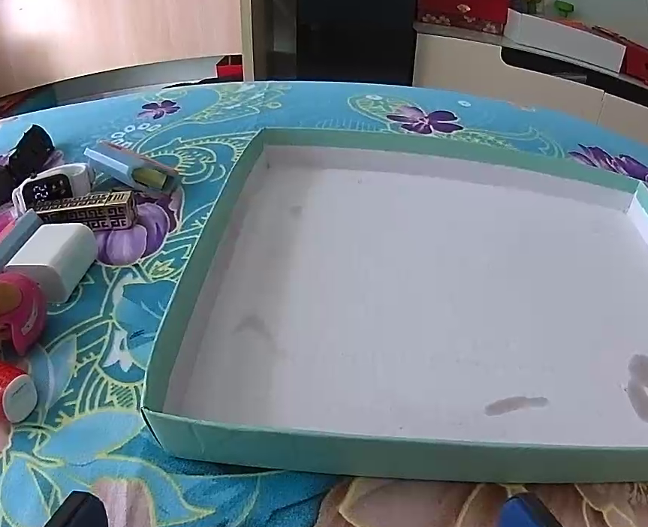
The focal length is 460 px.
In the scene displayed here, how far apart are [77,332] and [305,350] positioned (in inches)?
4.55

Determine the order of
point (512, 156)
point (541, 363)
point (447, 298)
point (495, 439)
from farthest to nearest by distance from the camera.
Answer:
point (512, 156)
point (447, 298)
point (541, 363)
point (495, 439)

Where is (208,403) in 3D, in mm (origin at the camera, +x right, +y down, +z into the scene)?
(-46, 55, 173)

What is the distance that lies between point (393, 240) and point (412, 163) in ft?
0.28

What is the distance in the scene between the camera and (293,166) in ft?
1.06

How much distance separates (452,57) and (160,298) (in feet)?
4.26

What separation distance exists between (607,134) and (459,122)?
201 mm

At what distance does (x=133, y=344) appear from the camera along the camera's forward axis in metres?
0.20

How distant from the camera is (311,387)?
0.18 metres

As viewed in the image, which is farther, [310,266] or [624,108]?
[624,108]

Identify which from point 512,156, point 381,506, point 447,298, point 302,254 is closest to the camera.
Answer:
point 381,506

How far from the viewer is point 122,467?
0.491ft

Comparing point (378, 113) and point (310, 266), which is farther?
point (378, 113)

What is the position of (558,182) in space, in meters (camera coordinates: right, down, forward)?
(0.173, -0.068, 0.311)

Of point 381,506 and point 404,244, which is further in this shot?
point 404,244

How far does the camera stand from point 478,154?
310 millimetres

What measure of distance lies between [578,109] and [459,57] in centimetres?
45.0

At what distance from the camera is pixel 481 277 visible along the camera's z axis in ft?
0.78

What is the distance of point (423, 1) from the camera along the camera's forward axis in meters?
1.30

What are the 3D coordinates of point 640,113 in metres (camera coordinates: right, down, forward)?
(1.101, -0.595, 1.290)

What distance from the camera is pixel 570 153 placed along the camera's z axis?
1.244 feet

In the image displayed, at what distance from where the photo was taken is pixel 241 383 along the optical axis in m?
0.18

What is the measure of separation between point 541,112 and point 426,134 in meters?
0.17
